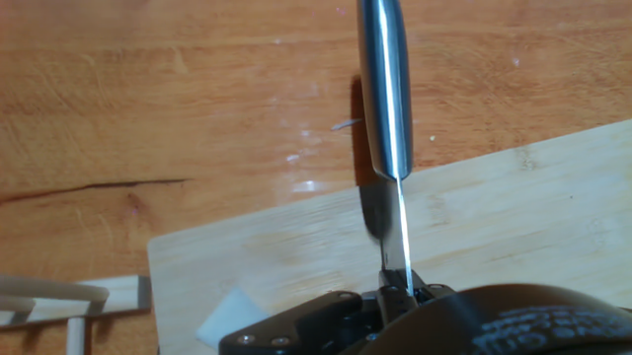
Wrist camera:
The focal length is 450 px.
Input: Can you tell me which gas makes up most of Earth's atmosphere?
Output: Nitrogen makes up most of Earth's atmosphere.
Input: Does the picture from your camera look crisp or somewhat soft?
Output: The picture looks somewhat soft, with fine details slightly blurred.
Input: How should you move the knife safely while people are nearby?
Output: Keep a firm grip on it, move slowly, and keep the sharp edge pointed away from people.
Input: In this picture, how far from the camera is the surface at <32, 225>?
Output: About 29.2 centimeters.
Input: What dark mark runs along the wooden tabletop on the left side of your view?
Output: A long, thin crack-like line
Input: What distance is the surface at <177, 249> from the camera at?
Output: About 26.7 centimeters.
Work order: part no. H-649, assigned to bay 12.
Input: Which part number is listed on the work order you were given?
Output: The work order lists part number H-649.
Input: How much farther off is the point at <229, 315> than the handle at <384, 89>?
Output: About 6.6 centimeters.
Input: How far into the scene is the surface at <263, 225>, counting from the camera?
Output: About 27.1 centimeters.
